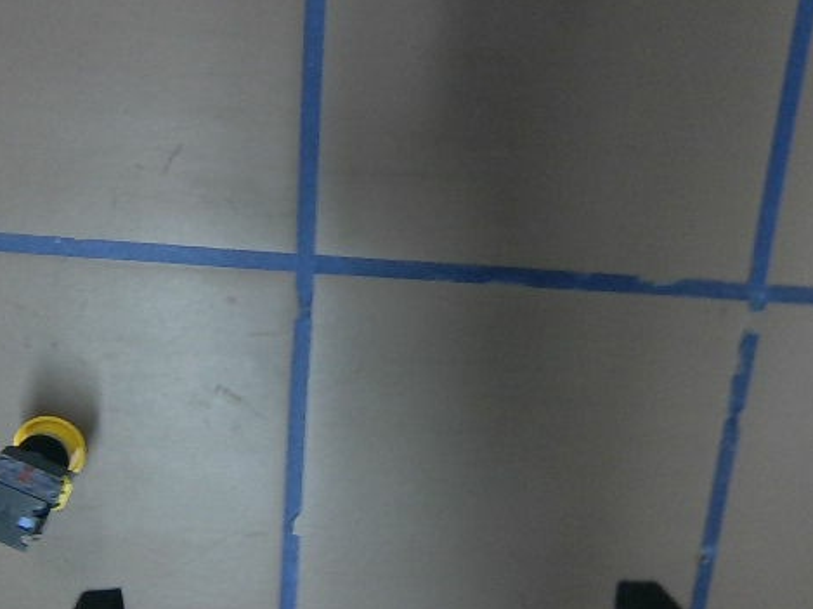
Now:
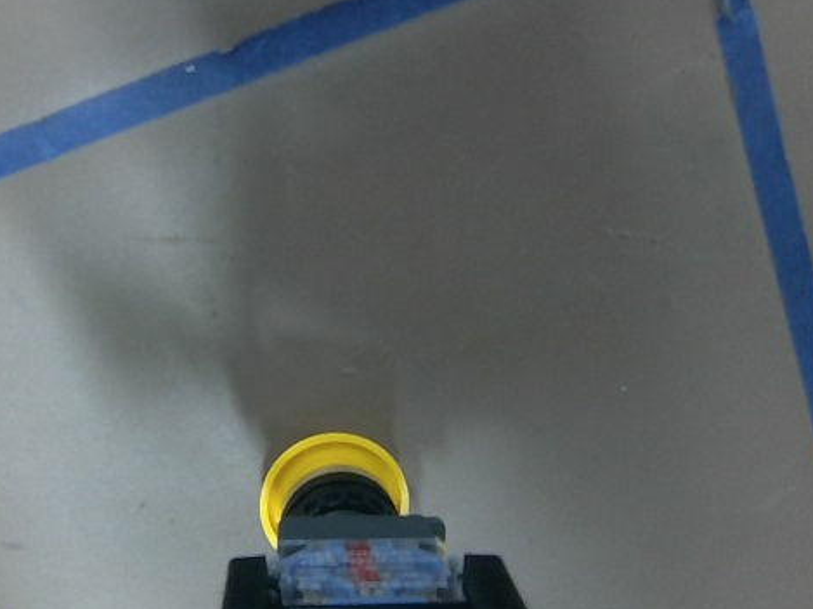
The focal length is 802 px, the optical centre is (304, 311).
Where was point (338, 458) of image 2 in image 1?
[62, 431]
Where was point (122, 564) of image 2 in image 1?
out of view
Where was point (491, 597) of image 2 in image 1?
on the gripper
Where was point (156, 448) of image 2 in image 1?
out of view
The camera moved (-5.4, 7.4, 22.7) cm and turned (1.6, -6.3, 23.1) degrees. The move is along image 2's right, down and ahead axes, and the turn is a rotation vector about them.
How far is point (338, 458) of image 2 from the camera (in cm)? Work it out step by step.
Match in image 1: (62, 431)
Lens distortion: small
Without the rotation = (62, 431) rotated by (-1.6, 6.3, -23.1) degrees = (221, 517)
Shift in x = 221 - 338 = -117 px
Pixels from centre = 221 - 304 = -83 px
Depth = (focal length × move right - pixels from centre × move ahead) / shift = (802 × (-5.4) - (-83) × 22.7) / (-117) = (-4330.8 - (-1884.1)) / (-117) = -2446.7 / (-117) = 20.9 cm
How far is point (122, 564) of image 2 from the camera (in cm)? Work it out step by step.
Match in image 1: out of view, so can't triangulate
Estimated depth ≈ 22.8 cm
